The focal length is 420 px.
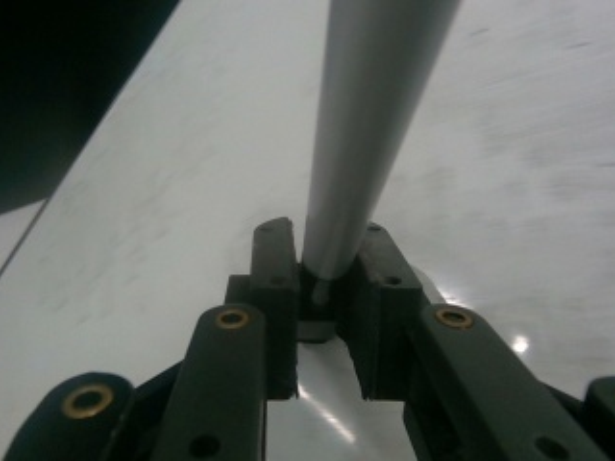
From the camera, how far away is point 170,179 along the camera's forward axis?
17.2 cm

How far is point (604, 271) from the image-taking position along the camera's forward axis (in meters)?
0.09

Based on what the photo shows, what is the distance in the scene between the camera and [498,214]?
108 millimetres

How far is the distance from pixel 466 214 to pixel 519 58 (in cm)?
4.8

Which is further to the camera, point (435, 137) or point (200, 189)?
point (200, 189)

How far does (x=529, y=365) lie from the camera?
0.09m

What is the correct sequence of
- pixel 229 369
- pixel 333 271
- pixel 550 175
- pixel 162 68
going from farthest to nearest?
pixel 162 68, pixel 550 175, pixel 333 271, pixel 229 369

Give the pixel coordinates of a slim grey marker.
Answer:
(368, 116)

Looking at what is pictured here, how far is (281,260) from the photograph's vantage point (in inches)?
3.38

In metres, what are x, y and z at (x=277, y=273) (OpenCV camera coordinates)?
(-0.006, 0.008, 0.081)

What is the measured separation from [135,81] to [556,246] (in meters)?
0.20

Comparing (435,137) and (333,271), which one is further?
(435,137)

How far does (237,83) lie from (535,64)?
0.11 metres

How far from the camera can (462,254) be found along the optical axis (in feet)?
0.36

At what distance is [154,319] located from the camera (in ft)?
0.49

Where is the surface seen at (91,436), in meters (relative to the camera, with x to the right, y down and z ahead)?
(-0.026, 0.025, 0.048)

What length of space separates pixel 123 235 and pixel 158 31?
0.12 metres

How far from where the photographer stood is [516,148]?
0.11 metres
